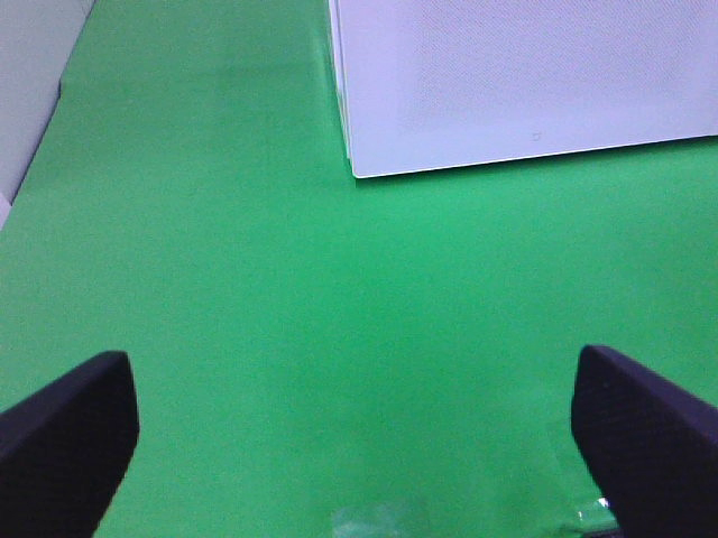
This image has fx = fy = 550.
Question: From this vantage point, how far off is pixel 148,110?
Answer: Maybe 66.6 centimetres.

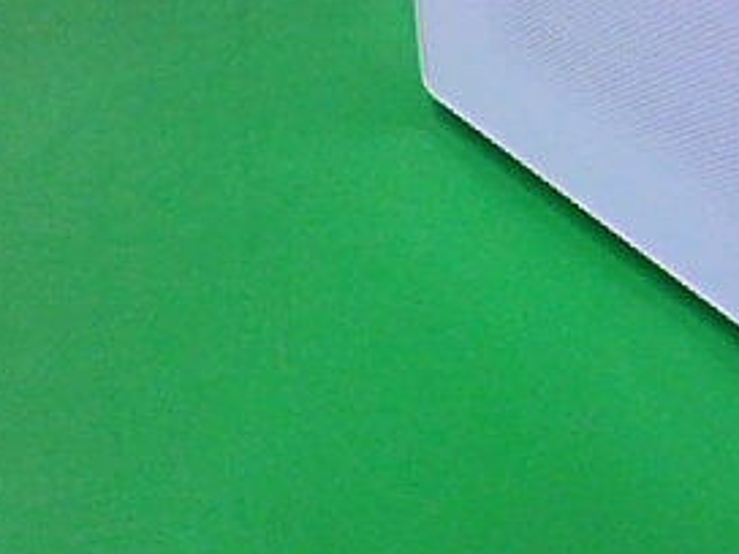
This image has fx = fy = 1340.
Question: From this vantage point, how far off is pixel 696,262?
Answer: Maybe 45.7 centimetres.

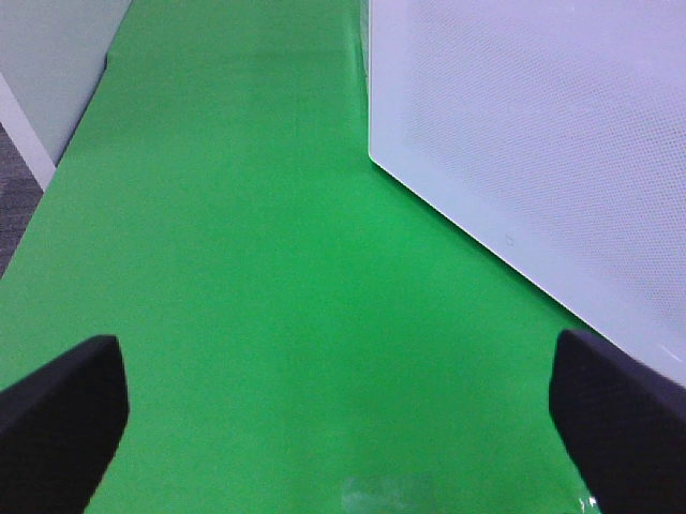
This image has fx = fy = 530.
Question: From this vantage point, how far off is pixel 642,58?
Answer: Maybe 26.3 centimetres.

